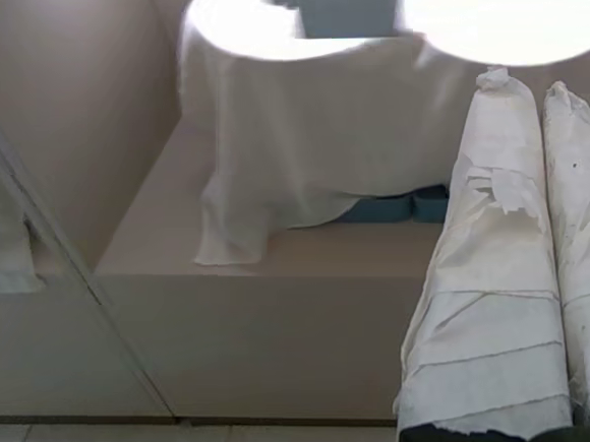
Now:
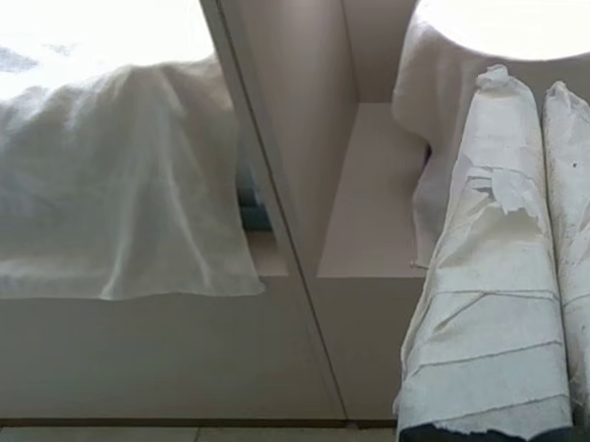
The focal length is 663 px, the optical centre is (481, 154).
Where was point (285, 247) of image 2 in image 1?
[52, 244]
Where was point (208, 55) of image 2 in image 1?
out of view
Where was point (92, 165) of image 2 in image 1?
out of view
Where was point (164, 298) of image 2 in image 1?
out of view
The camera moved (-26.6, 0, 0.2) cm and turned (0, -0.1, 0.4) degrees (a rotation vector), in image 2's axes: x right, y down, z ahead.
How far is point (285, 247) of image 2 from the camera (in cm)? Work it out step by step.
Same point in image 1: (52, 244)
Lens distortion: small
With the camera's turn undone = (52, 244) rotated by (0, 0.1, -0.4) degrees = (54, 247)
Shift in x = 54 − 285 = -231 px
Pixels from centre = 54 − 481 = -427 px
Depth = (focal length × move right − pixels from centre × move ahead) / shift = (663 × (-26.6) − (-427) × 0.2) / (-231) = (-17635.8 − (-85.4)) / (-231) = -17550.4 / (-231) = 76.0 cm
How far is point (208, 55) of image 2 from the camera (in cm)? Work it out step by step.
Same point in image 1: out of view, so can't triangulate
Depth ≈ 74.9 cm
